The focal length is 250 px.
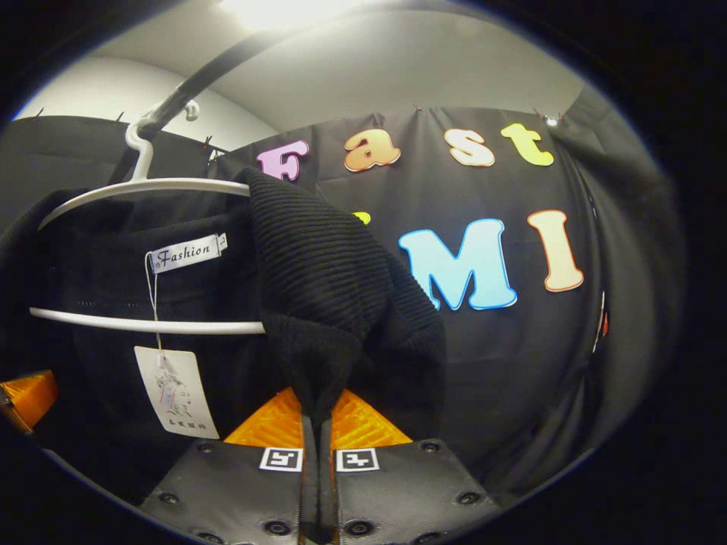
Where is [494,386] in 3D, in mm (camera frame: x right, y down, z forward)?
(407, 368, 568)

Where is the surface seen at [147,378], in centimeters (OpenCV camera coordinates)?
(-13.9, 8.2, 9.7)

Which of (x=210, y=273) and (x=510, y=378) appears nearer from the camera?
(x=210, y=273)

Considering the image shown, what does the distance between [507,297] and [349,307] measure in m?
0.672

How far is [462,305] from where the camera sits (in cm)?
65.4

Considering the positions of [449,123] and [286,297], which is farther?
[449,123]

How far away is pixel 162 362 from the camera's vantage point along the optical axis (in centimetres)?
10.3

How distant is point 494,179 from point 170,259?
883mm

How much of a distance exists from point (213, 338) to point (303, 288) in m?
0.079

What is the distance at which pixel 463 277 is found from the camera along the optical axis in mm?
670

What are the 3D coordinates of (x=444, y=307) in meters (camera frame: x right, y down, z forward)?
(0.236, 0.112, 0.669)

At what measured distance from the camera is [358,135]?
881 millimetres

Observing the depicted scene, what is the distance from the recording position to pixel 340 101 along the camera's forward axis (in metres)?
2.040

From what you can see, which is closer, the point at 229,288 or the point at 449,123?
the point at 229,288

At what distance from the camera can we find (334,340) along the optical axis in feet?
0.316

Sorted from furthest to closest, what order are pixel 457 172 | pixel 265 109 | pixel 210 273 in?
pixel 265 109
pixel 457 172
pixel 210 273

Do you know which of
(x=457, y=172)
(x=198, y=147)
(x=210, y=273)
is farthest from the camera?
(x=198, y=147)

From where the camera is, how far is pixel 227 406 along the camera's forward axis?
121mm

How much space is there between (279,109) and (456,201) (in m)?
2.586

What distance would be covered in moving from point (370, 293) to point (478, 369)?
2.177 ft

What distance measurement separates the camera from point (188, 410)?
108mm

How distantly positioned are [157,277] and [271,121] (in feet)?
10.364

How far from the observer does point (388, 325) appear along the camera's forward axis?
11.8 cm
